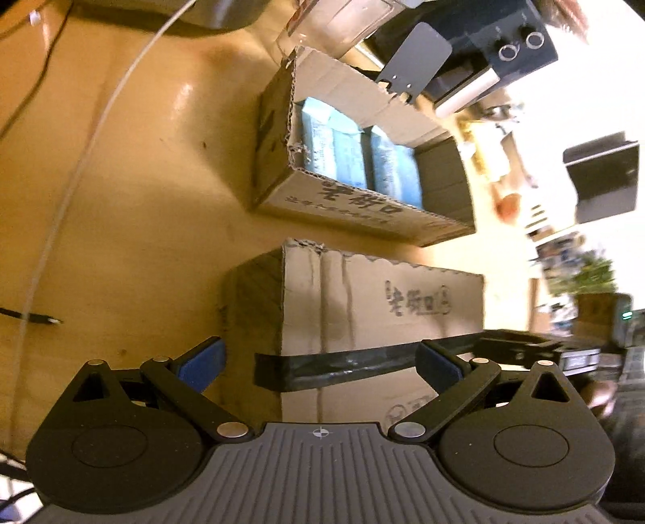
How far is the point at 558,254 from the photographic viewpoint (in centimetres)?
193.8

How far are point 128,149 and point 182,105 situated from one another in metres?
0.06

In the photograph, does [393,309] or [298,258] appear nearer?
[298,258]

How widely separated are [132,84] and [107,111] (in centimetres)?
3.7

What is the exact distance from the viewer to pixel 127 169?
17.6cm

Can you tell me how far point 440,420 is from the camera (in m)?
0.06

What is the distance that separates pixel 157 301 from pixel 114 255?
0.143ft

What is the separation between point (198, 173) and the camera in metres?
0.21

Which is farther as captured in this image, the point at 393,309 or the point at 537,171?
the point at 537,171

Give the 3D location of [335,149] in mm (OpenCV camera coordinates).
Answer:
(15, -116, 267)

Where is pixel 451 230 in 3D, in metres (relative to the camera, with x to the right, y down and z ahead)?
(0.137, -0.043, 0.288)

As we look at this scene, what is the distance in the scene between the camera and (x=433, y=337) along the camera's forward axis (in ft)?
0.67

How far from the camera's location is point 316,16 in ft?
0.68

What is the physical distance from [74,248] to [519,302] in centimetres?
75.0

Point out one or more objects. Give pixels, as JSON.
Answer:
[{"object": "white cable", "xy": [80, 161]}]

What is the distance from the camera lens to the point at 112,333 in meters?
0.16

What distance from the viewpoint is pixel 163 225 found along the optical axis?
0.620ft
